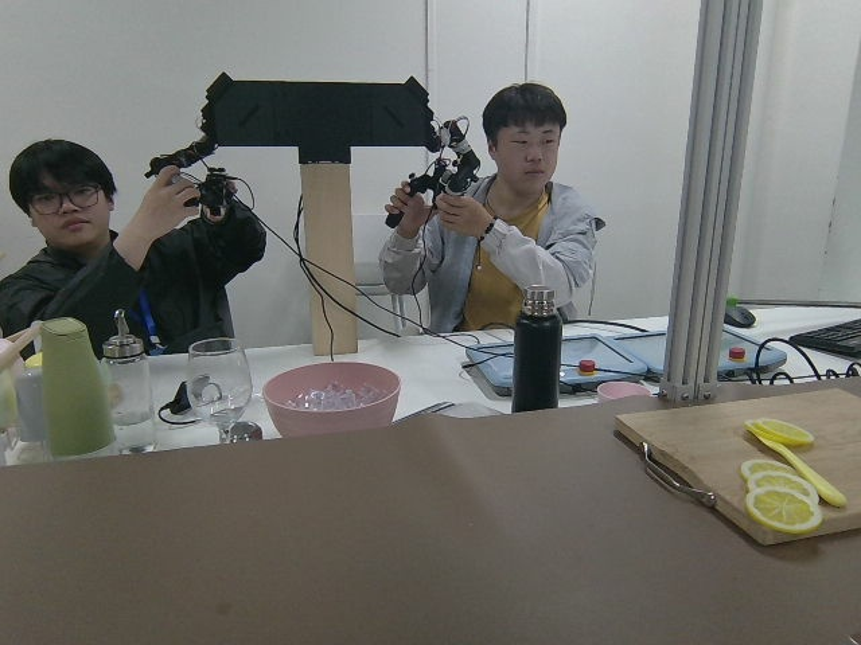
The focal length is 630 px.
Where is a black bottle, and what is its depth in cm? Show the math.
Position in the image: (540, 323)
Edge pixels: (514, 348), (559, 349)
Size in the image = √((559 - 514)² + (349 - 348)²) = 45 px
True size ≈ 6.6 cm
Distance from the camera = focal length · true size / size in the image = 630 · 6.6 / 45 = 92.4 cm
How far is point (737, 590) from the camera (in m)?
0.467
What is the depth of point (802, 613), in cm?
44.4
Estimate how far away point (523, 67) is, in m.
2.595
